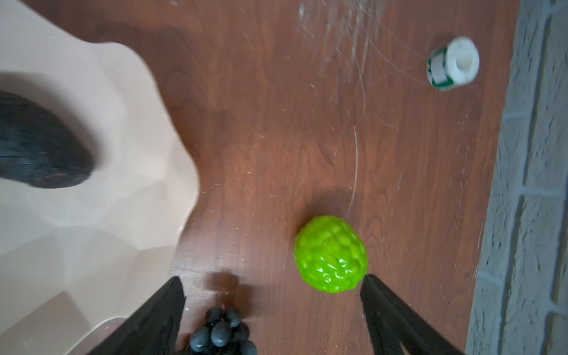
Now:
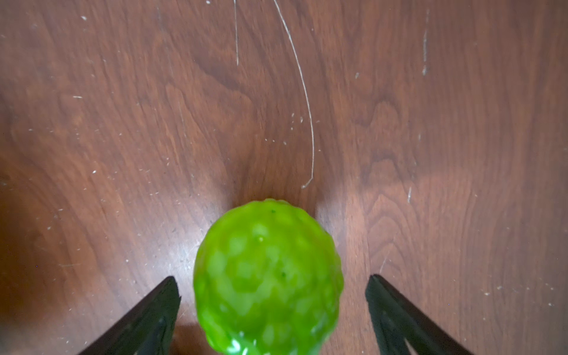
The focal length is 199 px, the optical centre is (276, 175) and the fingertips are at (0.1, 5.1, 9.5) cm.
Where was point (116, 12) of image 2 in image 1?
[296, 114]
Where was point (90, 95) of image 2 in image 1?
[268, 138]
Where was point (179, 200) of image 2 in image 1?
[283, 204]
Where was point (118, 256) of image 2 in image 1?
[232, 224]
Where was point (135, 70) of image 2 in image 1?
[293, 138]
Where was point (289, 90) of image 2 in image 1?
[350, 174]
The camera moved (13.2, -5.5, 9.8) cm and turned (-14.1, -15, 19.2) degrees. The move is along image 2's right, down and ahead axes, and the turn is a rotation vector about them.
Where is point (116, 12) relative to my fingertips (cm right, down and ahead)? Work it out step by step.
In image 1: (296, 114)
Lens distortion: small
Corrected for the turn = (296, 114) rotated by (14.1, 15, -19.2) degrees = (322, 37)
Parallax in x = 322 - 116 = 206 px
Pixels from centre = 322 - 276 = 46 px
Depth = (focal length · move right - pixels from centre · move ahead) / parallax = (199 · 13.2 - 46 · 9.8) / 206 = (2626.8 - 450.8) / 206 = 2176 / 206 = 10.6 cm
Right of the camera ≈ -8.5 cm
Down from the camera ≈ -8.1 cm
From the fingertips = (right, down, depth) - fingertips = (-8.5, -8.1, 10.6) - (0.1, 5.1, 9.5) = (-8.6, -13.2, 1.1) cm
Between the fingers? no
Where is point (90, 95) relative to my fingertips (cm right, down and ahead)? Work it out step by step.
In image 1: (268, 138)
Lens distortion: small
Corrected for the turn = (268, 138) rotated by (14.1, 15, -19.2) degrees = (300, 80)
Parallax in x = 300 - 90 = 210 px
Pixels from centre = 300 - 276 = 24 px
Depth = (focal length · move right - pixels from centre · move ahead) / parallax = (199 · 13.2 - 24 · 9.8) / 210 = (2626.8 - 235.2) / 210 = 2391.6 / 210 = 11.4 cm
Right of the camera ≈ -10.7 cm
Down from the camera ≈ -4.3 cm
From the fingertips = (right, down, depth) - fingertips = (-10.7, -4.3, 11.4) - (0.1, 5.1, 9.5) = (-10.8, -9.4, 1.9) cm
Between the fingers? no
